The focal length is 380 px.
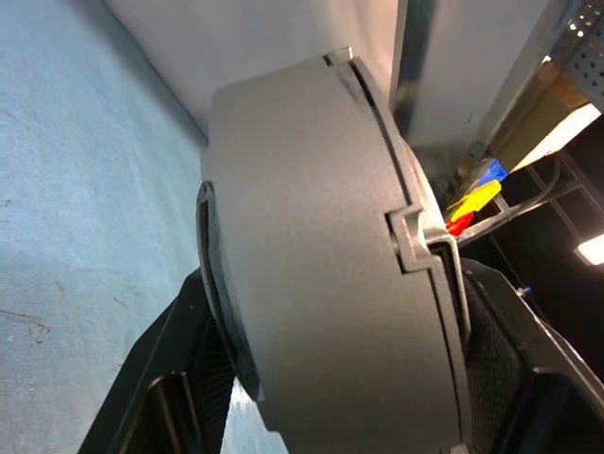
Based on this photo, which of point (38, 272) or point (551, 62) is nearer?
point (38, 272)

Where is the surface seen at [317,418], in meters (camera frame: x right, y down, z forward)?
(0.003, 0.034, 0.065)

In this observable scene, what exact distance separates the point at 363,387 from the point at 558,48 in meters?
0.569

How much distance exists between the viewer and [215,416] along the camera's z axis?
74mm

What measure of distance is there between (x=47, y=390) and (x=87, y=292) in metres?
0.055

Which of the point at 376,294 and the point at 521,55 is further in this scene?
the point at 521,55

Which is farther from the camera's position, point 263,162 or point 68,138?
point 68,138

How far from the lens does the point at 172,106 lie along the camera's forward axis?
1.709 ft

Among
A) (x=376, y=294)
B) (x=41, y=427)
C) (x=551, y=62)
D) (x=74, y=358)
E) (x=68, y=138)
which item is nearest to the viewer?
(x=376, y=294)

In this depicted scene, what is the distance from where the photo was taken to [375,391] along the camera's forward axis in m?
0.064

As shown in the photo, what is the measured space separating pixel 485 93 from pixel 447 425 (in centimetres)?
67.0

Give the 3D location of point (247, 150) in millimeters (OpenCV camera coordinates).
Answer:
(-10, -14, 71)

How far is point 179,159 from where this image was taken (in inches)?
17.48

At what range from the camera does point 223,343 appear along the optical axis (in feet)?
0.243

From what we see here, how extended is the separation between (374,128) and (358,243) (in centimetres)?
2.2

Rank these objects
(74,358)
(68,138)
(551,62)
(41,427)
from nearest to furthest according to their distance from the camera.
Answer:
1. (41,427)
2. (74,358)
3. (68,138)
4. (551,62)

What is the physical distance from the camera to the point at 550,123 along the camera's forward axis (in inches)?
22.14

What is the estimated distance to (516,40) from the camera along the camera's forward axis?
0.502 m

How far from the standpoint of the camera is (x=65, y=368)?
14.7cm

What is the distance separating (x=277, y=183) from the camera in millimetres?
67

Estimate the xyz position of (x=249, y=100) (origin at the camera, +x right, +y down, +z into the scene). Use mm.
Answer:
(-11, -27, 80)

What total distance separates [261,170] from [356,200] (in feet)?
0.060

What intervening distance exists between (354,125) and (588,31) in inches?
20.25
